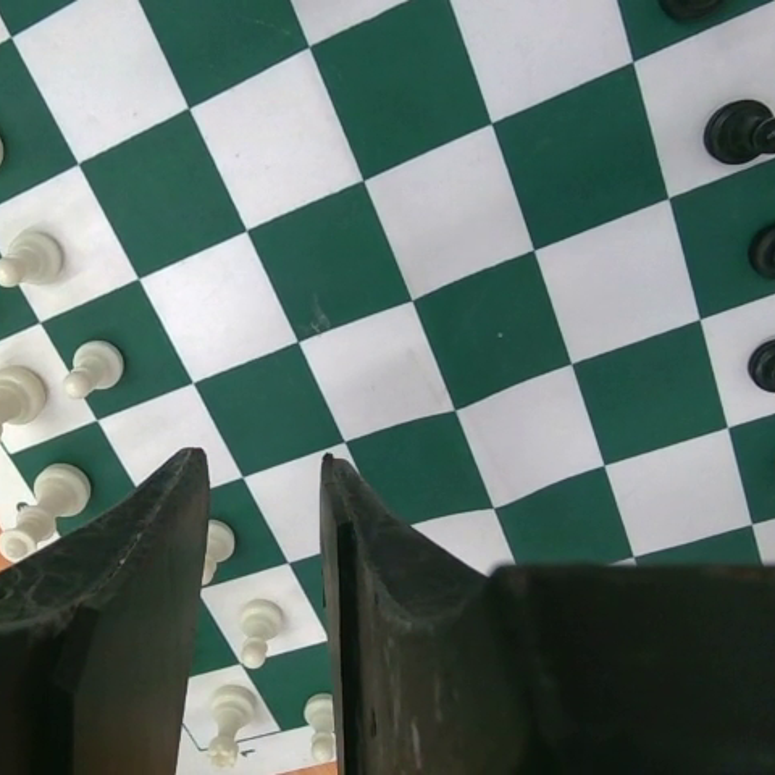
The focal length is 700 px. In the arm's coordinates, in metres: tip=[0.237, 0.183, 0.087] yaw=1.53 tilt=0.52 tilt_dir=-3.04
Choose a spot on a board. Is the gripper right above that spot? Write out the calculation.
Board: at (402, 222)
Spot straight below the gripper: (290, 359)
Gap right in the image: about 0.033 m
Gap up in the image: about 0.042 m
Image right, in the arm's axes = (cos(yaw), sin(yaw)) = (cos(1.53), sin(1.53)) = (0.041, 0.999)
Image up, in the arm's axes = (-sin(yaw), cos(yaw)) = (-0.999, 0.041)
Move = gap right * image right + gap up * image up = 0.033 * (0.041, 0.999) + 0.042 * (-0.999, 0.041) = (-0.041, 0.035) m
Target = tip + move = (0.237, 0.183) + (-0.041, 0.035) = (0.196, 0.218) m
Distance to move = sqrt((-0.041)^2 + 0.035^2) = 0.054 m
Lined up (within 0.02 m)? 0.054 >= 0.02, so no
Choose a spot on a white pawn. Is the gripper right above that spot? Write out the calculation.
White pawn: at (60, 483)
Spot straight below the gripper: (290, 359)
Gap right in the image: about -0.078 m
Gap up in the image: about -0.044 m
Image right, in the arm's axes = (cos(yaw), sin(yaw)) = (cos(1.53), sin(1.53)) = (0.041, 0.999)
Image up, in the arm's axes = (-sin(yaw), cos(yaw)) = (-0.999, 0.041)
Move = gap right * image right + gap up * image up = -0.078 * (0.041, 0.999) + (-0.044) * (-0.999, 0.041) = (0.041, -0.080) m
Target = tip + move = (0.237, 0.183) + (0.041, -0.080) = (0.278, 0.103) m
Distance to move = sqrt(0.041^2 + (-0.080)^2) = 0.090 m
Lined up (within 0.02 m)? 0.090 >= 0.02, so no
